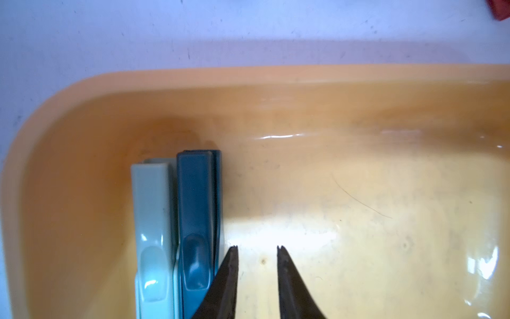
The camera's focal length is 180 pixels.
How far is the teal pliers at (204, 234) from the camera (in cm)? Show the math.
Actual span ≈ 2.5 cm
Edges: (178, 234), (219, 234)
Span in pixels = 219 − 178 = 41 px
Distance from the camera = focal length × actual span ÷ span in pixels = 180 × 2.5 ÷ 41 = 11.0 cm
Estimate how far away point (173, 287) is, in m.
0.112
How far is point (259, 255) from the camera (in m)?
0.148
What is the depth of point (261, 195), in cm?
14.4
